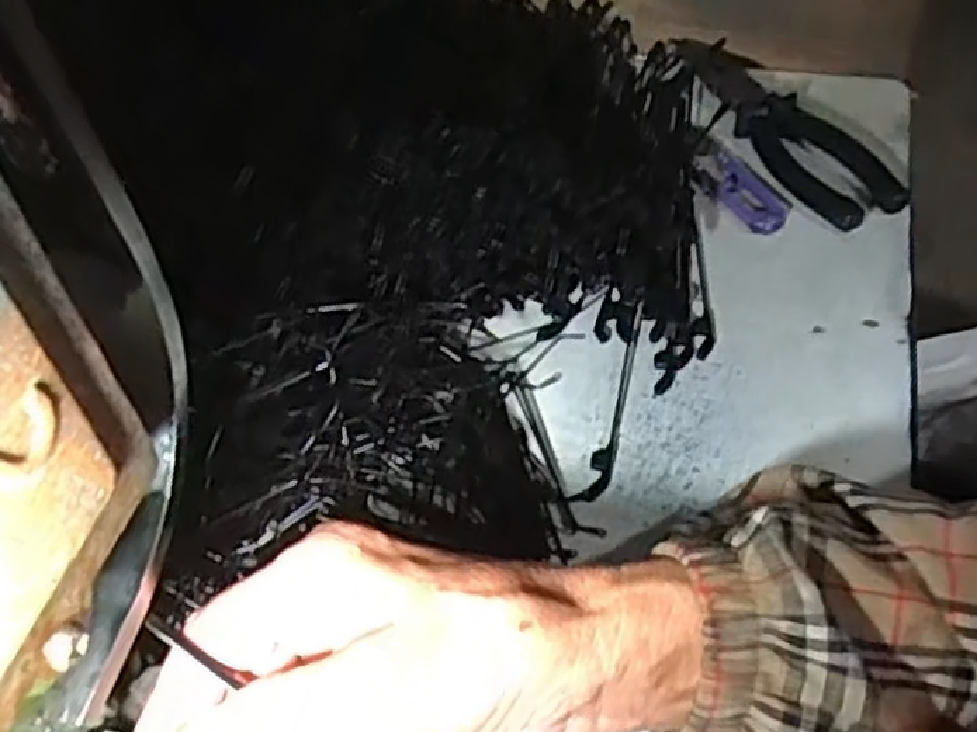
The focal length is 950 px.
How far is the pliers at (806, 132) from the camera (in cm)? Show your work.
Opposite edges: (674, 47), (907, 207)
Actual size across the view ≈ 15.5 cm
Size in pixels = √((907 − 674)² + (207 − 47)²) = 283 px
Depth = focal length × actual size / size in pixels = 950 × 15.5 / 283 = 52.0 cm
